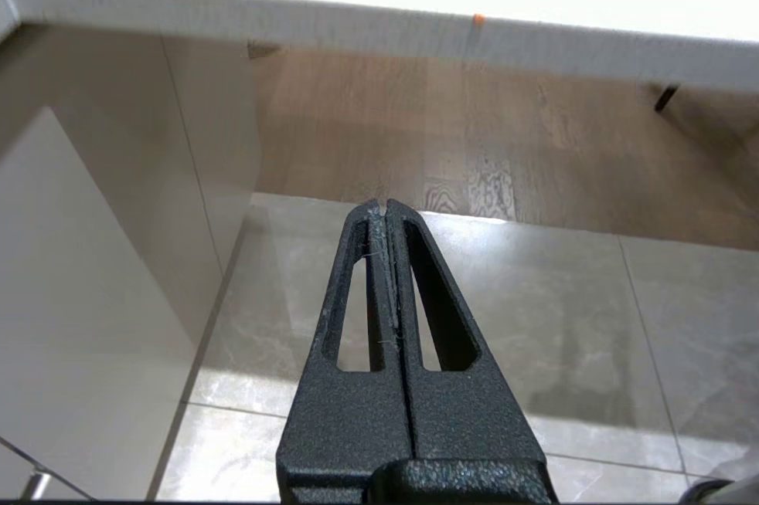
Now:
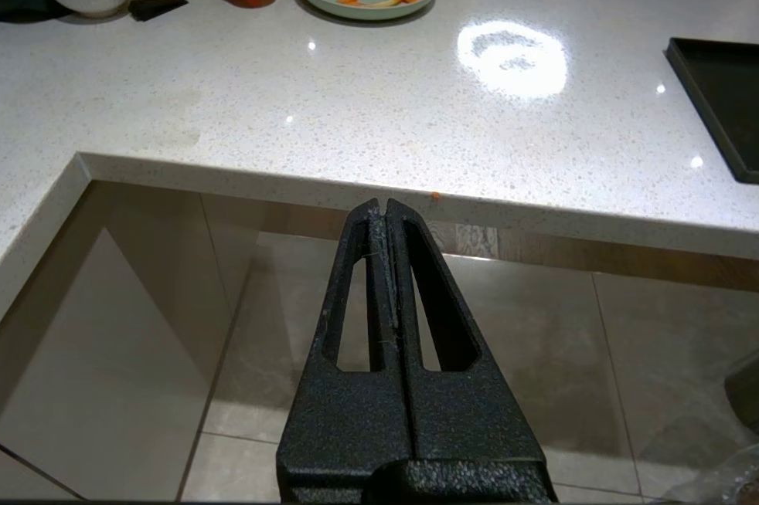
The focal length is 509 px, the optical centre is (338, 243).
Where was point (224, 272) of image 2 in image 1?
[214, 221]
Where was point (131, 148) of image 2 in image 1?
out of view
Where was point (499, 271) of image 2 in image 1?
[517, 233]
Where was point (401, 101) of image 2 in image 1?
out of view
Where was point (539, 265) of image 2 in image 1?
[560, 227]
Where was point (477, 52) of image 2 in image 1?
out of view
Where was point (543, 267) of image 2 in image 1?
[565, 230]
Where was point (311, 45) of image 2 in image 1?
out of view
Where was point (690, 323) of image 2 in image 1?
[728, 288]
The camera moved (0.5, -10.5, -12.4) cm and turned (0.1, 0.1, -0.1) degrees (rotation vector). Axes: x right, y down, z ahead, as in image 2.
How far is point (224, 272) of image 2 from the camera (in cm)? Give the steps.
In image 1: (214, 221)
Lens distortion: small
Without the rotation = (214, 221) rotated by (-0.1, -0.1, 0.1) degrees = (213, 222)
Parallax in y = 222 − 272 = -50 px
Pixels from centre = 222 − 243 = -21 px
Depth = (focal length × move down − pixels from centre × move ahead) ÷ parallax = (509 × (-10.5) − (-21) × (-12.4)) ÷ (-50) = (-5344.5 − 260.4) ÷ (-50) = -5604.9 ÷ (-50) = 112.1 cm
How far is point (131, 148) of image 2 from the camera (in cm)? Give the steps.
In image 1: out of view, so can't triangulate
Depth by eye ≈ 48.1 cm
